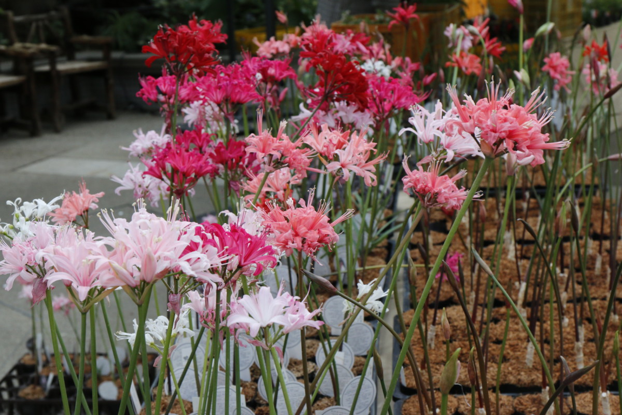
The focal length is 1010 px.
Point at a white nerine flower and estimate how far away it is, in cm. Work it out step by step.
Position in the image: (158, 330)
Edges: (117, 339), (189, 322)
Span in pixels = √((189 - 117)² + (339 - 322)²) = 74 px
True span ≈ 10.0 cm
Distance from the camera = focal length × true span / span in pixels = 1010 × 10.0 / 74 = 136.5 cm
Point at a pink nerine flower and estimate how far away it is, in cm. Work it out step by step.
Position in the image: (506, 125)
Edges: (450, 96), (564, 148)
Span in pixels = √((564 - 450)² + (148 - 96)²) = 125 px
True span ≈ 14.2 cm
Distance from the camera = focal length × true span / span in pixels = 1010 × 14.2 / 125 = 114.7 cm
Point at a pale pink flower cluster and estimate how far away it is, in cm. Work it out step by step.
Position in the image: (270, 312)
Edges: (231, 312), (317, 314)
Span in pixels = √((317 - 231)² + (314 - 312)²) = 86 px
True span ≈ 9.4 cm
Distance from the camera = focal length × true span / span in pixels = 1010 × 9.4 / 86 = 110.4 cm
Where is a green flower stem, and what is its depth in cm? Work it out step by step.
Position in the image: (523, 325)
Edges: (474, 250), (559, 411)
Span in pixels = √((559 - 474)² + (411 - 250)²) = 182 px
True span ≈ 22.5 cm
Distance from the camera = focal length × true span / span in pixels = 1010 × 22.5 / 182 = 124.9 cm
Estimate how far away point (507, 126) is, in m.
1.112
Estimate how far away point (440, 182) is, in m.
1.234
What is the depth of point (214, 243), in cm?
108.0
